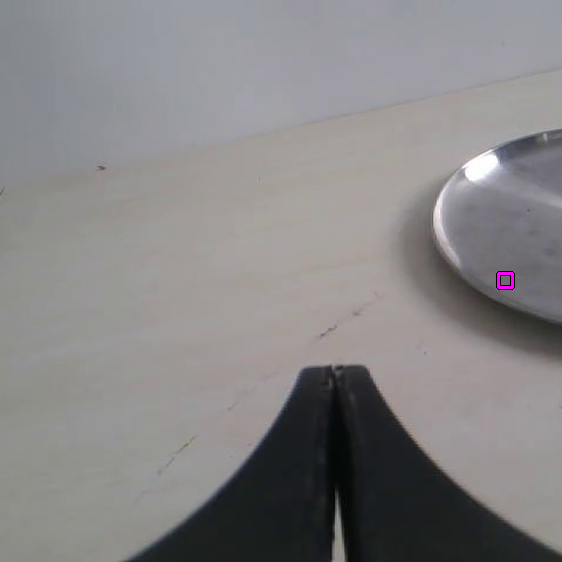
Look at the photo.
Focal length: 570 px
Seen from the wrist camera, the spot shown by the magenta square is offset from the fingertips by 119 mm right.
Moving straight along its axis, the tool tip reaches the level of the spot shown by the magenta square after 261 mm.
